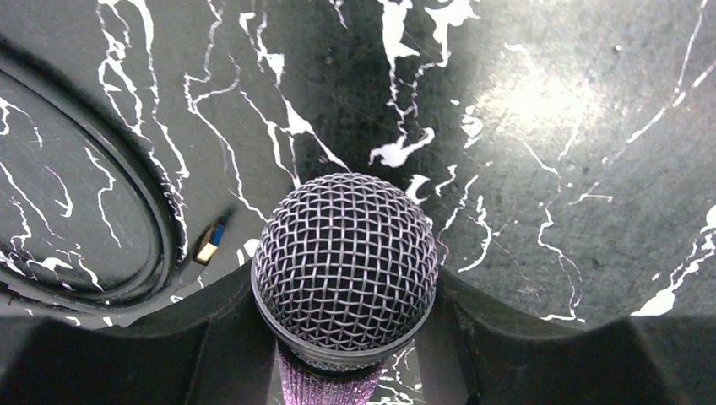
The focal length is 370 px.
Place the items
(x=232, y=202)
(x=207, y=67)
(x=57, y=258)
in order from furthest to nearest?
(x=57, y=258), (x=232, y=202), (x=207, y=67)

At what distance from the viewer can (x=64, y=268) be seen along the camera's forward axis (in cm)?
18.8

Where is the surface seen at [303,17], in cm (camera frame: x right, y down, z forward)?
(-1.3, -5.3, 10.1)

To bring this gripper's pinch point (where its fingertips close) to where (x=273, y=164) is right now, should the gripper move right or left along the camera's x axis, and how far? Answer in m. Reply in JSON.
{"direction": "left", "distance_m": 0.026}

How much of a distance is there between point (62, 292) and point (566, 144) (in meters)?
0.250

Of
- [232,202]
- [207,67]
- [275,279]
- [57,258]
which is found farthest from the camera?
[57,258]

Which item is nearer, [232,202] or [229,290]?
[229,290]

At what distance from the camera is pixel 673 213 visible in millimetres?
126

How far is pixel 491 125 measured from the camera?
0.375ft

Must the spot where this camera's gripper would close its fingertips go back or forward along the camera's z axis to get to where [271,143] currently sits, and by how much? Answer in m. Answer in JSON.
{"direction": "back", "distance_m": 0.022}

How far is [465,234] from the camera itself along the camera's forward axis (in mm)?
143

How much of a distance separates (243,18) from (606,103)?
0.108 metres

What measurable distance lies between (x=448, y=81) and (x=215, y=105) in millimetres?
75

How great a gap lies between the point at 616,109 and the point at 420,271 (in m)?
0.077

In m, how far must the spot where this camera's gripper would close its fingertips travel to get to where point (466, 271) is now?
0.053

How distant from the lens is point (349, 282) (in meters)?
0.088

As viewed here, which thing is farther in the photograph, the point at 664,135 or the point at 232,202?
the point at 232,202

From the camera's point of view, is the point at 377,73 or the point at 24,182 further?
the point at 24,182

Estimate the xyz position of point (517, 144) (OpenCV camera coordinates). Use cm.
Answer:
(5.4, -2.0, 11.7)

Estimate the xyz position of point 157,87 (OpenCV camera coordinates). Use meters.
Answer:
(-0.064, -0.039, 0.119)

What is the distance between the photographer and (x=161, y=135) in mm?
130

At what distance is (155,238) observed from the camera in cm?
15.9

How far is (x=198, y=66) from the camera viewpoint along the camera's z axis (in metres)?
0.113

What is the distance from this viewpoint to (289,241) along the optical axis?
0.094m

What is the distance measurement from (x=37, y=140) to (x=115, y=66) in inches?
2.09

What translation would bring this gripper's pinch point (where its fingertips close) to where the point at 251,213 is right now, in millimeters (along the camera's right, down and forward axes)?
(-39, -15, 0)

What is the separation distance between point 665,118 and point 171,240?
18.4 cm
